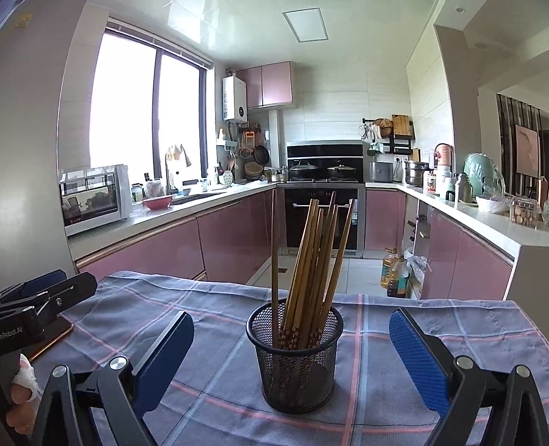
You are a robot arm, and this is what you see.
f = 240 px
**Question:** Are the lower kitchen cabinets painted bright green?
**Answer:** No, they're a pinkish purple.

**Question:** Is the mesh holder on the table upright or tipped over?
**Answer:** The mesh holder is standing upright.

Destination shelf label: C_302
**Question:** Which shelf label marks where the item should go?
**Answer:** C_302

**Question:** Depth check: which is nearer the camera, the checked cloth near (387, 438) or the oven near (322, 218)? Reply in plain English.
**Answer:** The checked cloth, I think.

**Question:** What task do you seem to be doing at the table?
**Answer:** Handling chopsticks in a holder.

